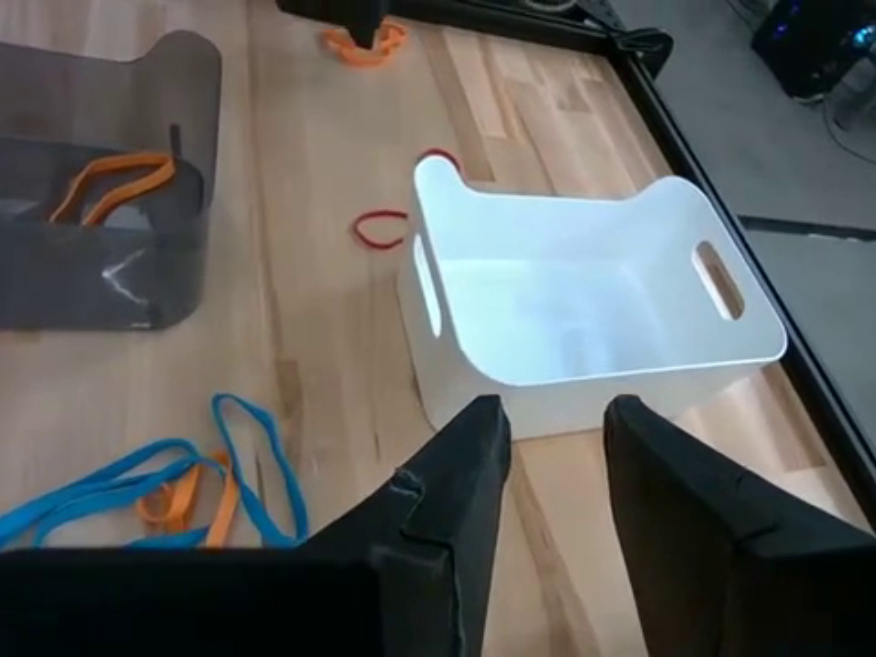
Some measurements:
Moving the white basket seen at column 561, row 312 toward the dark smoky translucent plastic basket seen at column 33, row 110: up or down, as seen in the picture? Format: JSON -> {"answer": "up"}
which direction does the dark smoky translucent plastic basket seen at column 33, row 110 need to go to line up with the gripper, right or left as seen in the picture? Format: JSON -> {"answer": "right"}
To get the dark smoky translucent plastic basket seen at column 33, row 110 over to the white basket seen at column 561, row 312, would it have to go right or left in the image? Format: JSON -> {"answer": "right"}
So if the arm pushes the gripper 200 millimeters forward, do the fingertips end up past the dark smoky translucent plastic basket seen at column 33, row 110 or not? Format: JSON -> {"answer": false}
